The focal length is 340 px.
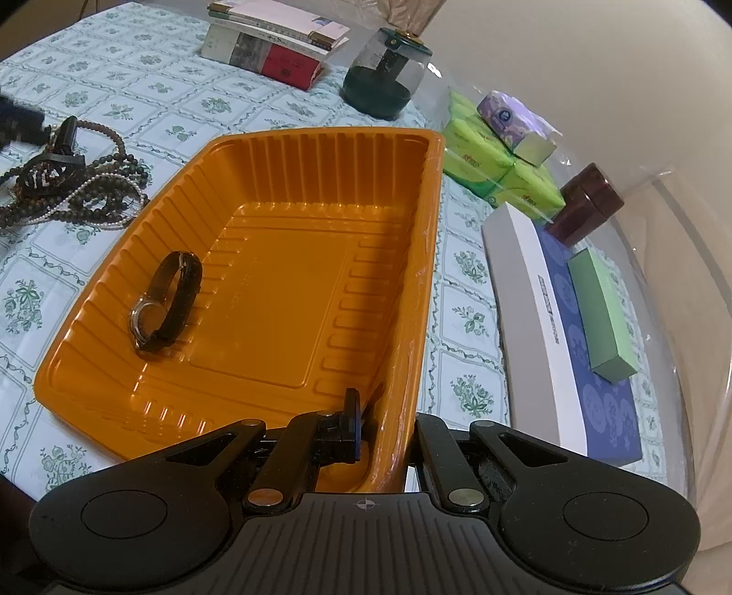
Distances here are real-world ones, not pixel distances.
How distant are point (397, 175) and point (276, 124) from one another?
0.810 feet

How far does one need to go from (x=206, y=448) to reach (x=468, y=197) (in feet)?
1.698

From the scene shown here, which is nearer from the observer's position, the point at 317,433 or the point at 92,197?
the point at 317,433

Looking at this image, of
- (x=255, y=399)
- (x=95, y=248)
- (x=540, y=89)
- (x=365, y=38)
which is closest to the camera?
(x=255, y=399)

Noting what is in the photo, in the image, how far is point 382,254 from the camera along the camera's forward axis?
0.221 m

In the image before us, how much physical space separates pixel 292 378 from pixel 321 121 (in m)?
0.404

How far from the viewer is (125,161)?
9.93 inches

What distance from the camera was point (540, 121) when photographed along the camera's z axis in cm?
46.6

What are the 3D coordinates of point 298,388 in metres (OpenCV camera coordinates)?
(-0.034, 0.037, 0.171)

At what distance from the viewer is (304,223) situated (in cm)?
24.5

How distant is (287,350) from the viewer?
184mm

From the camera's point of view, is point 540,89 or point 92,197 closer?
point 92,197

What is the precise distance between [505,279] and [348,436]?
360 millimetres

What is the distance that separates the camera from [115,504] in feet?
0.144

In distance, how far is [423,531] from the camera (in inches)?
1.87

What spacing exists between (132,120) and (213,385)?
1.127ft

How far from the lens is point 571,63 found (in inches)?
34.30

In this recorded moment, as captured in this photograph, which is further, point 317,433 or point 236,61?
point 236,61

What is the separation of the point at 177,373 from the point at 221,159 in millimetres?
182

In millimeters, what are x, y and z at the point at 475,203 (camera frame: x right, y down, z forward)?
(171, -177, 496)

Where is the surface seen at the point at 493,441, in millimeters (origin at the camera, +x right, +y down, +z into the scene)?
(32, 31, 76)

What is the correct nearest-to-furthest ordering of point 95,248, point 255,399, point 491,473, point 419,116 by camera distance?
point 491,473 < point 255,399 < point 95,248 < point 419,116

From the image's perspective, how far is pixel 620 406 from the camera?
14.18 inches
